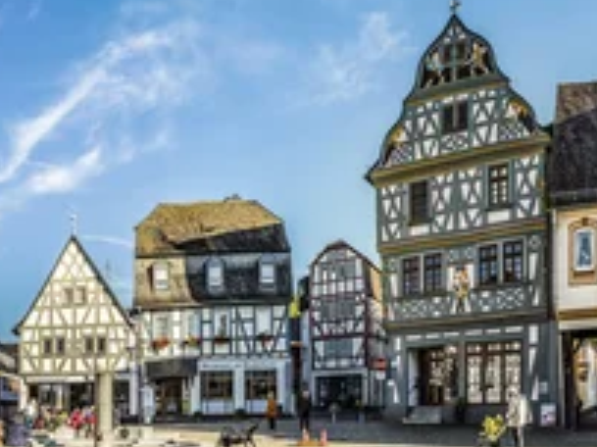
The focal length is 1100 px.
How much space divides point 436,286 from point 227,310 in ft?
61.6

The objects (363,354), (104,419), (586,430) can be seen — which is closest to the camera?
(104,419)

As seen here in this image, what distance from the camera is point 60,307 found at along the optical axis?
186 feet

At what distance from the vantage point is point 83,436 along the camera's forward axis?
30.5m

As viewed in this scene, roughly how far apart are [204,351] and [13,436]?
27.1 metres

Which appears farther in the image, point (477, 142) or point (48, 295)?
point (48, 295)

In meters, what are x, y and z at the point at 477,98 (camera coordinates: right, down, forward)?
(5.64, -4.05, 37.31)

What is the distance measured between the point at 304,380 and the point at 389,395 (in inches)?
615

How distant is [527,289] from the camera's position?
36221 millimetres

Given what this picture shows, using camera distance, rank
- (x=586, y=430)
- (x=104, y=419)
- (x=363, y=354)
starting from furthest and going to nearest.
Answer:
1. (x=363, y=354)
2. (x=586, y=430)
3. (x=104, y=419)

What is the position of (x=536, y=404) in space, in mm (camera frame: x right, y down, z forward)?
(7036, 5481, 35528)

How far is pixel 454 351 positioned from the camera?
126ft

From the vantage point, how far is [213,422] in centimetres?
4894

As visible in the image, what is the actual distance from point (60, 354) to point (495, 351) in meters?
26.4

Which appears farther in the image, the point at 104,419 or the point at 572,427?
the point at 572,427

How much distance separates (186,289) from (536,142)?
24.6 meters

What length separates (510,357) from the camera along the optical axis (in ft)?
125

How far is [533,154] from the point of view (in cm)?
3613

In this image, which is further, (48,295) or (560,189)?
(48,295)

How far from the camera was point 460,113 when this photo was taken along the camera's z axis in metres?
37.7

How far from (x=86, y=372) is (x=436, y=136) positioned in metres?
25.4

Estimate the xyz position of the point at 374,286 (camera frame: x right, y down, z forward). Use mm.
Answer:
(3648, 3148, 56741)

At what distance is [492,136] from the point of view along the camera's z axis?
121ft
